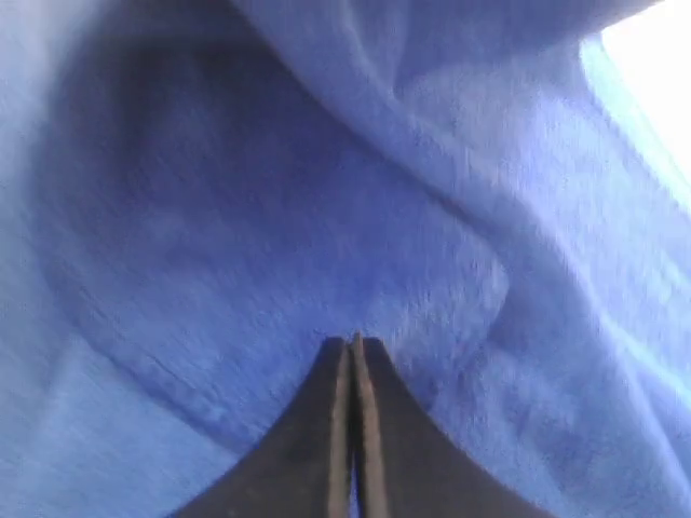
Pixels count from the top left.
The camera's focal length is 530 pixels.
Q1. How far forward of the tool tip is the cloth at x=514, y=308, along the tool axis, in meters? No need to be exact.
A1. 0.05 metres

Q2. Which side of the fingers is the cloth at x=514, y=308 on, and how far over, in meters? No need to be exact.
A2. right: 0.05 metres

